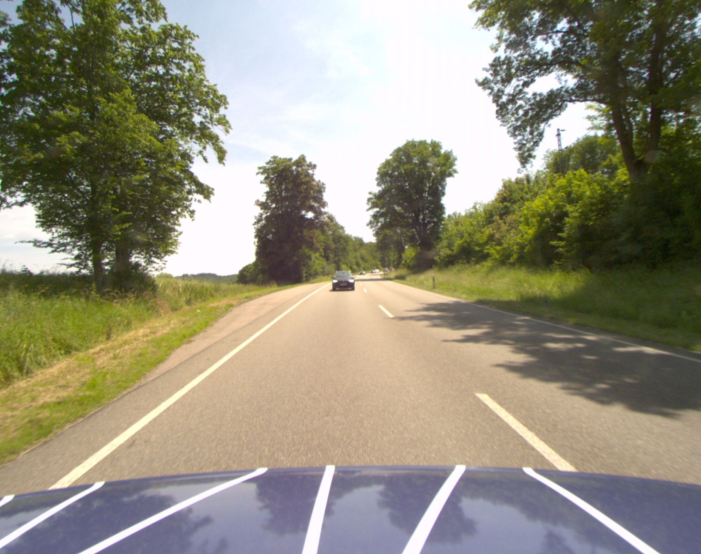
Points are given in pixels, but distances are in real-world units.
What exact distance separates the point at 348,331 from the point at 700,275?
38.1ft

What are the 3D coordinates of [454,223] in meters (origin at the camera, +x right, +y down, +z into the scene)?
(14.13, -7.45, 54.06)

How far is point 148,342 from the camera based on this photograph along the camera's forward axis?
9141mm

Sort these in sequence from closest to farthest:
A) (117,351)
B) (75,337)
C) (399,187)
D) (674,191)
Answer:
1. (117,351)
2. (75,337)
3. (674,191)
4. (399,187)

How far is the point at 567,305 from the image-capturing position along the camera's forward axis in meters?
14.0

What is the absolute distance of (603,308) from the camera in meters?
12.1

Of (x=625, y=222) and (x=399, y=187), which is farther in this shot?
(x=399, y=187)

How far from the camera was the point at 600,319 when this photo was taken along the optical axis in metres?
12.1

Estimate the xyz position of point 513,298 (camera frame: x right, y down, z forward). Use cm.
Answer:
(745, 99, 1822)

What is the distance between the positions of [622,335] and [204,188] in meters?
17.9

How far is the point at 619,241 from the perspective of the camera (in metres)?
19.5

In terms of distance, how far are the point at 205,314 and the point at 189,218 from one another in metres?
6.97

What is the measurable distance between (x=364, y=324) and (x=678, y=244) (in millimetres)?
13119

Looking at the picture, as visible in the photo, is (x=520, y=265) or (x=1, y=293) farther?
(x=520, y=265)

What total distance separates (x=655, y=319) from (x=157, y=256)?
20.6 m

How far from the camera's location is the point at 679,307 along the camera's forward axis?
34.6 feet

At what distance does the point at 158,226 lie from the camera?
17710 millimetres

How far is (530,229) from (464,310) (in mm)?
15924

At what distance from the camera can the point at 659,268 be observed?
16928mm

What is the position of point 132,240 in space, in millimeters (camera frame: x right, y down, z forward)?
(-9596, -1584, 16318)

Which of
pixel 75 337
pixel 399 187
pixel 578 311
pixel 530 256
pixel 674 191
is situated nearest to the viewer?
pixel 75 337

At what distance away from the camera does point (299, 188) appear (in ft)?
180

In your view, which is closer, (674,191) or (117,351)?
(117,351)
